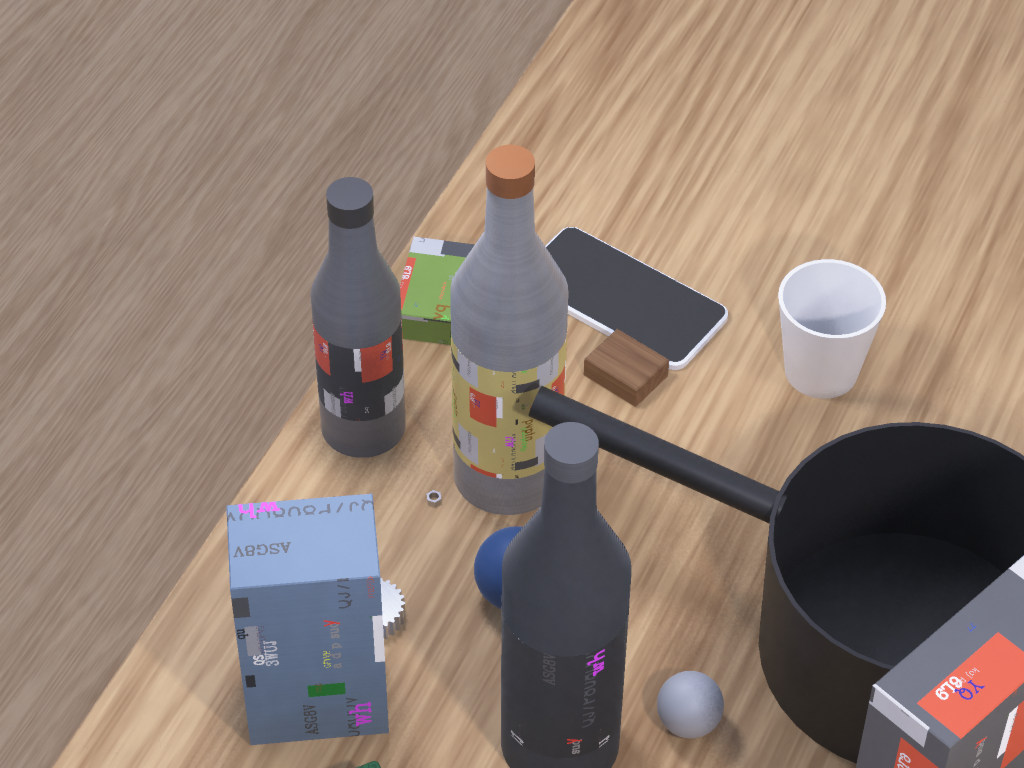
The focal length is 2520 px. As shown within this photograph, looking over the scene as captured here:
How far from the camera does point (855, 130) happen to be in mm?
1989

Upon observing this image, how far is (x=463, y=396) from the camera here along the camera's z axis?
1.663m

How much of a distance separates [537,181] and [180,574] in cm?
104.3

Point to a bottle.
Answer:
[564, 619]

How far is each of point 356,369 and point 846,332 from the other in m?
0.368

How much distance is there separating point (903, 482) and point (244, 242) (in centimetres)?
163.1

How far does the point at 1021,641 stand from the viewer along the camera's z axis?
52.24 inches

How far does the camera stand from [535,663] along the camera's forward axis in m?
1.492

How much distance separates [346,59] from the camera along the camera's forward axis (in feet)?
11.174

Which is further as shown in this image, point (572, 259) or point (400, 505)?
point (572, 259)

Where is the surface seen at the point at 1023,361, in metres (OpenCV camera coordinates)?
(0.371, -0.016, 1.832)

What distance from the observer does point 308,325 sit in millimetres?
3090

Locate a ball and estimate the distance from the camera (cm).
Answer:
(690, 704), 159.0 cm

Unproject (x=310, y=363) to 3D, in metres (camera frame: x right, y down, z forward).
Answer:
(-0.243, -0.025, 3.049)

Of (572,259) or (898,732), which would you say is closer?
(898,732)

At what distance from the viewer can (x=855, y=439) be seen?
5.380ft

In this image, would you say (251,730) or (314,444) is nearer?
(251,730)

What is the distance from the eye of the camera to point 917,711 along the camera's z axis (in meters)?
1.298

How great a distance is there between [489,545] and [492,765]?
14.6cm
